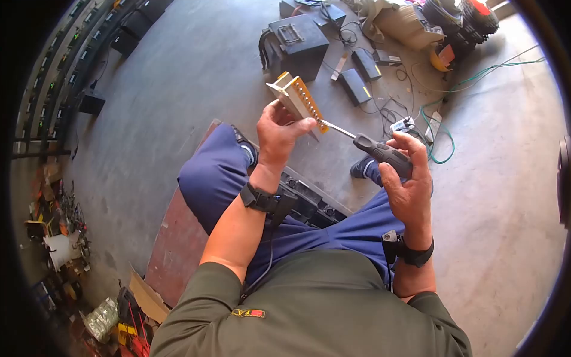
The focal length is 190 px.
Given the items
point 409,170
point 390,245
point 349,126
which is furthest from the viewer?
point 349,126

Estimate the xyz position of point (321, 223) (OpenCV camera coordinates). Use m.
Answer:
(0.114, 0.144, 0.575)

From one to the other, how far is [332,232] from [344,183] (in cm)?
53.6

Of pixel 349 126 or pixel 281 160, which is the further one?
pixel 349 126

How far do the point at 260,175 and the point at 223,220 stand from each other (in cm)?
11.0

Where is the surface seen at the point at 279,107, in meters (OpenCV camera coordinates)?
(-0.012, -0.145, 0.357)

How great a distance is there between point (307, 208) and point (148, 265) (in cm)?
113.6

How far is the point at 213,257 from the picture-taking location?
29.0 cm

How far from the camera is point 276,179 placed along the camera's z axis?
1.105ft

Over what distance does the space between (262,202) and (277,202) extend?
0.033 m

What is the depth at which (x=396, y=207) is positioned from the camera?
225mm

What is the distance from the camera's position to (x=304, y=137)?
91.7 centimetres

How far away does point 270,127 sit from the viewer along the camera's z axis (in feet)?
1.036

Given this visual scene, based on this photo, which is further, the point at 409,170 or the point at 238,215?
the point at 238,215

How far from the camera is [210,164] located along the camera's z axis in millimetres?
346

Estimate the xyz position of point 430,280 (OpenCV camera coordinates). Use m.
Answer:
(0.279, 0.195, 0.232)

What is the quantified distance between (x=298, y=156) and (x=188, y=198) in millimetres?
668

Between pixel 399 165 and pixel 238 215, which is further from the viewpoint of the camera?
pixel 238 215

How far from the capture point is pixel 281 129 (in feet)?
1.006

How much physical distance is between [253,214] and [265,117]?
0.578 ft

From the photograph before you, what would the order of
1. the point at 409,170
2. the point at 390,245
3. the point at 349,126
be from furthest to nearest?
the point at 349,126 → the point at 390,245 → the point at 409,170

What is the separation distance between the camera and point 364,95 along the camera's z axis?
81.5cm

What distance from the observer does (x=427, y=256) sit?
0.227 m
